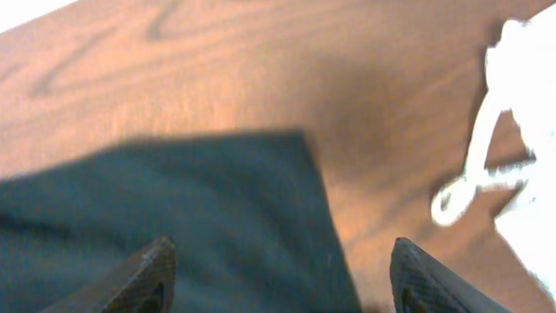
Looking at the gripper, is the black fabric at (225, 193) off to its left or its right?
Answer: I'm going with left.
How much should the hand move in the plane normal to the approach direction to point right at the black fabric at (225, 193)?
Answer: Go 4.5 cm left and 6.5 cm down.
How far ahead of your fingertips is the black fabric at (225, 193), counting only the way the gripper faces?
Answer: I'd say 13.8 cm.
